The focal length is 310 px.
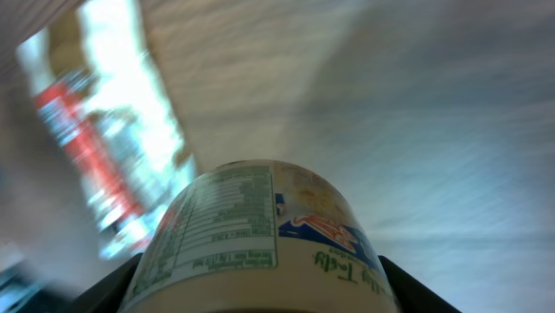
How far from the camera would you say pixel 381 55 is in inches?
5.97

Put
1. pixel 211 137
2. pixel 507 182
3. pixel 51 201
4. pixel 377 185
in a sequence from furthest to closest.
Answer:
pixel 51 201 → pixel 211 137 → pixel 377 185 → pixel 507 182

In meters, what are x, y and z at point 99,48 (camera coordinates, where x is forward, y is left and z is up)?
(0.212, 0.126, 0.077)

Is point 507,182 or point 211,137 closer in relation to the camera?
point 507,182

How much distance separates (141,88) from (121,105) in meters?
0.02

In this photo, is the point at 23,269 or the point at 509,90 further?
the point at 23,269

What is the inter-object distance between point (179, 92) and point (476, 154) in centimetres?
18.7

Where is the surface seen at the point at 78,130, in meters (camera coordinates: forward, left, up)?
(0.238, 0.158, 0.020)

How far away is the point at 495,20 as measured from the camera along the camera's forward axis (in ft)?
0.42

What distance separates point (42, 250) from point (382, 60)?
73.1cm

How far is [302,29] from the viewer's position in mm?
160

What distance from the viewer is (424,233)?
0.634 ft

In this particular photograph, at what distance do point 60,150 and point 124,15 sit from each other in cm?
22.5

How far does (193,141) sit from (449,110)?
0.569 ft

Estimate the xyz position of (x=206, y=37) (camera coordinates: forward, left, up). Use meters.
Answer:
(0.187, 0.043, 0.073)

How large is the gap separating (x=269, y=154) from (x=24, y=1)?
0.24 meters

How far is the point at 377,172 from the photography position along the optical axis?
0.607 feet

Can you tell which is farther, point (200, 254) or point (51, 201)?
point (51, 201)

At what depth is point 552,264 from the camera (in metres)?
0.17

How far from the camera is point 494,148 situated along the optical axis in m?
0.15

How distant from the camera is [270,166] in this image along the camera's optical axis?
95mm

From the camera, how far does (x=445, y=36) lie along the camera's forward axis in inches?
5.39

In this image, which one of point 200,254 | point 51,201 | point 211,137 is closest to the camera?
point 200,254
